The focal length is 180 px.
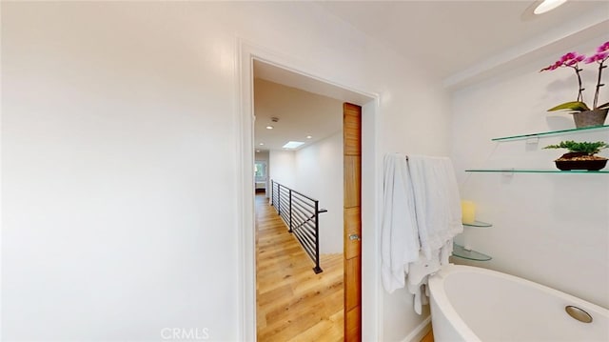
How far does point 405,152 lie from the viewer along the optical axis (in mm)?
1393

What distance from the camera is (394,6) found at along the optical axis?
0.98m

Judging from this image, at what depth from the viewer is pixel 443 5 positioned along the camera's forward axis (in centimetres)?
98

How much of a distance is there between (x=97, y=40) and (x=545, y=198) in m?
2.61

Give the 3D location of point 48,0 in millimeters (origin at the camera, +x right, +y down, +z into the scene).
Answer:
(-752, -500, 524)

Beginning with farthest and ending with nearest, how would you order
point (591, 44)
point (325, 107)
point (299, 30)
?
point (325, 107) → point (591, 44) → point (299, 30)

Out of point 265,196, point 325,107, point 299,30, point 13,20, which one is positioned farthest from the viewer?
point 265,196

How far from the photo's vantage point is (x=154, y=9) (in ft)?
2.10

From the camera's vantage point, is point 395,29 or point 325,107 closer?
point 395,29

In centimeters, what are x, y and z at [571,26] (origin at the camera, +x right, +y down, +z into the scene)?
(159, -86, 106)

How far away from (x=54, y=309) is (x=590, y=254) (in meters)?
2.68

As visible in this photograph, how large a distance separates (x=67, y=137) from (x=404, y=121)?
1.74 meters

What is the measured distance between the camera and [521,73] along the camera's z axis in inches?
54.4

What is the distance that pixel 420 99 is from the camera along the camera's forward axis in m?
1.50

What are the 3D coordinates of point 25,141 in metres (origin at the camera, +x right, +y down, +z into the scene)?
(-0.78, -0.08, 0.50)

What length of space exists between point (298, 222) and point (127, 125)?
11.7ft

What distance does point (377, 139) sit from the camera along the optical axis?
124cm

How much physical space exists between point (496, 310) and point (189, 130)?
232 cm

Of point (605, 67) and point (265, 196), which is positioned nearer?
point (605, 67)

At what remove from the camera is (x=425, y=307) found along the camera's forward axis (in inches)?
64.1

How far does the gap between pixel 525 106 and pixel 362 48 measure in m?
1.38

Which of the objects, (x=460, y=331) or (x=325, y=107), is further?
(x=325, y=107)

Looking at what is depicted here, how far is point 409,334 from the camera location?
149 centimetres
